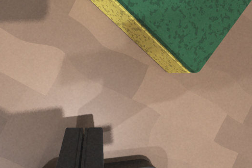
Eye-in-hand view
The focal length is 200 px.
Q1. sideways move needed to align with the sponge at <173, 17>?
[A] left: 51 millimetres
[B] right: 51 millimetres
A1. B

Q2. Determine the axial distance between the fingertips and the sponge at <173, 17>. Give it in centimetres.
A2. 1.8 centimetres.

